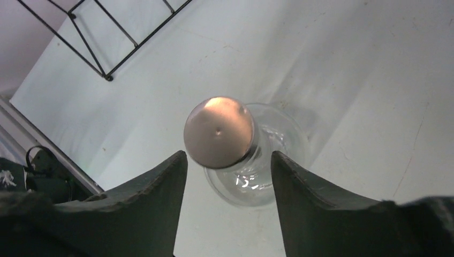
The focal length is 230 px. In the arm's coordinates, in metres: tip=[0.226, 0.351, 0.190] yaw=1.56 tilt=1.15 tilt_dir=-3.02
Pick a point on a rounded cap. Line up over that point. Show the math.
Rounded cap: at (219, 132)
Going straight down, the gripper lands at: (227, 156)
Gap right in the picture: about 0.012 m (measured in the arm's xy plane; from this camera angle, the point appears left of the landing spot)
Gap up in the picture: about 0.003 m
Picture right, in the arm's axes = (cos(yaw), sin(yaw)) = (cos(1.56), sin(1.56)) = (0.011, 1.000)
Picture up, in the arm's axes = (-sin(yaw), cos(yaw)) = (-1.000, 0.011)
Move = gap right * picture right + gap up * picture up = 0.012 * (0.011, 1.000) + 0.003 * (-1.000, 0.011) = (-0.003, 0.012) m
Target = tip + move = (0.226, 0.351) + (-0.003, 0.012) = (0.223, 0.363) m
Length of the move = sqrt((-0.003)^2 + 0.012^2) = 0.012 m
Lined up already (within 0.02 m)? 0.012 < 0.02, so yes
